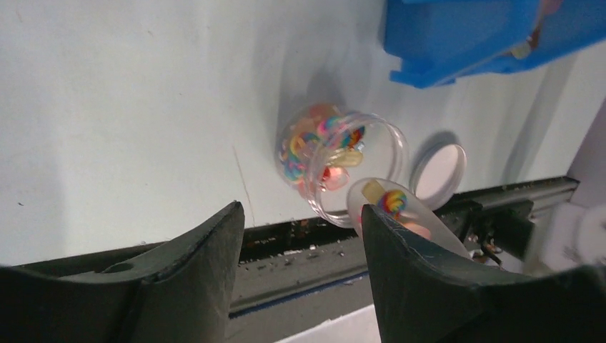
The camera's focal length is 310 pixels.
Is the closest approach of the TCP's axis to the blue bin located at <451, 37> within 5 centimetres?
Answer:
No
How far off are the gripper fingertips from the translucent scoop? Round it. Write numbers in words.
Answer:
Nine centimetres
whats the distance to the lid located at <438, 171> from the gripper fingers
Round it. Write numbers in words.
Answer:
Twenty-seven centimetres
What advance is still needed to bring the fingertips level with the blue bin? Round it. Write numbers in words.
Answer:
Eleven centimetres
